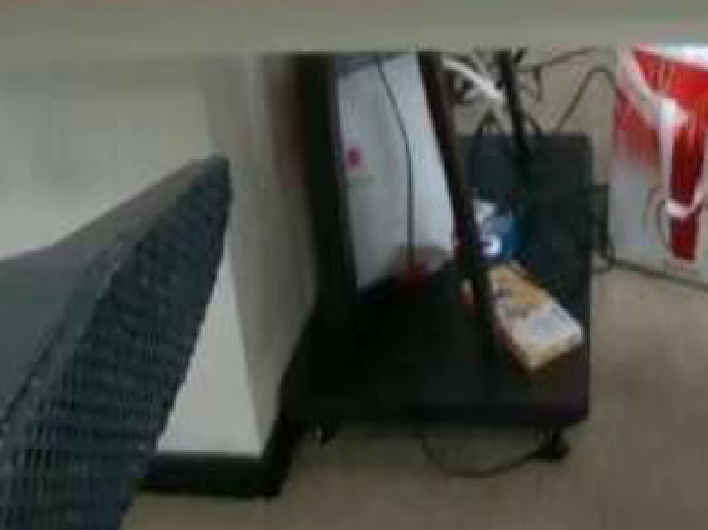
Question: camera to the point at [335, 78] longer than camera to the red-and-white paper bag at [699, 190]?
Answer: No

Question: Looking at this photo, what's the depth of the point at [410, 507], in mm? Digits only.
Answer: 1117

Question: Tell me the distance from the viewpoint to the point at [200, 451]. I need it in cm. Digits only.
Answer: 118.0

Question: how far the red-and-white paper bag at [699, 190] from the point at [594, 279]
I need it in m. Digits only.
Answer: 0.218

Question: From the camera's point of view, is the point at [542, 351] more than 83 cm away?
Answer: Yes

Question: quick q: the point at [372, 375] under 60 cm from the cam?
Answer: No

